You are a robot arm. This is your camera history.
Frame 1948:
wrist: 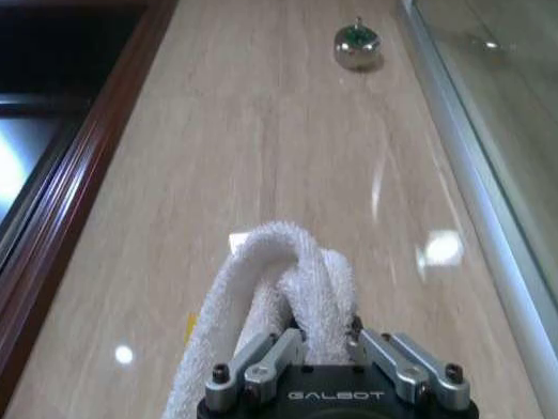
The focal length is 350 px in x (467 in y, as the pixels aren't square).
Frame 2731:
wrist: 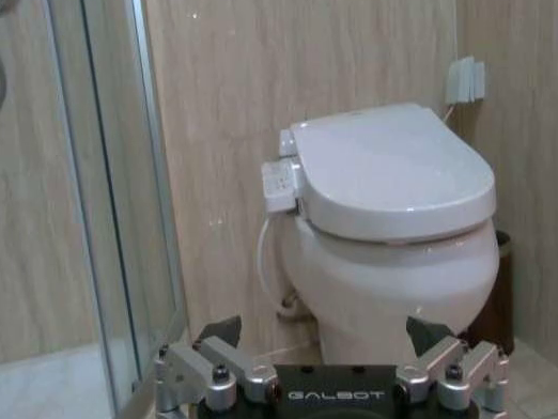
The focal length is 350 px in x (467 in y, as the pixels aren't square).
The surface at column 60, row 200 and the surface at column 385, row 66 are 98.5 centimeters apart.
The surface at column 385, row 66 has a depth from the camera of 104.8 centimeters.
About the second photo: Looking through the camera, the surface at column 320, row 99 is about 105.4 centimeters away.
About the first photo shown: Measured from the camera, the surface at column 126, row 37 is 84.9 centimeters away.
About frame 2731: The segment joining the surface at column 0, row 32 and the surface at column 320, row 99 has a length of 85.5 centimeters.
